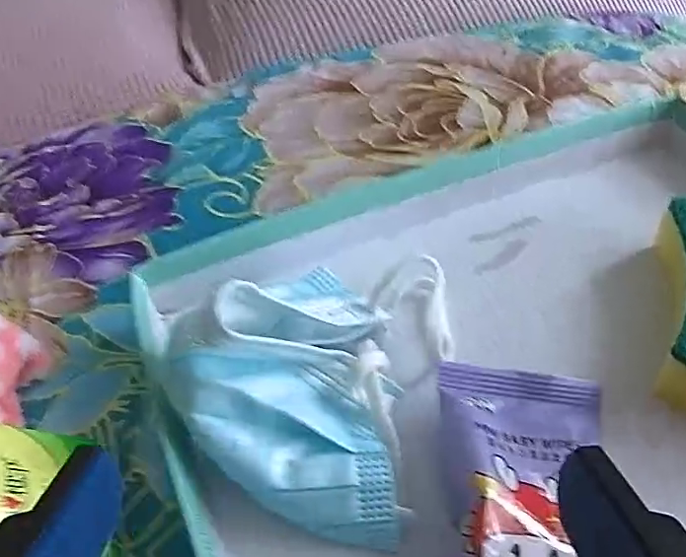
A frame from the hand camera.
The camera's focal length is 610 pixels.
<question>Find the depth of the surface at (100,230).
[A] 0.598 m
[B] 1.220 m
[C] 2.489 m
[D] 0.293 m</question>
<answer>[D] 0.293 m</answer>
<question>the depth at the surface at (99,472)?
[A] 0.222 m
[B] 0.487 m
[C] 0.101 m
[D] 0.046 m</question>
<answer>[C] 0.101 m</answer>
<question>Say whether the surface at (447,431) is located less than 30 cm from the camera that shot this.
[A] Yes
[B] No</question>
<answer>[A] Yes</answer>
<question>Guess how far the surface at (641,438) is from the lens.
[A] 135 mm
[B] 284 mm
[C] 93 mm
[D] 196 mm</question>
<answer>[D] 196 mm</answer>
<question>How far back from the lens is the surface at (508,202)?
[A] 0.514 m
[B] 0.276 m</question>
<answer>[B] 0.276 m</answer>
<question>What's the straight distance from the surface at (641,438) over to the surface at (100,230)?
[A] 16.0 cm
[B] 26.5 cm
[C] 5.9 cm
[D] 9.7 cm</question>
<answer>[B] 26.5 cm</answer>
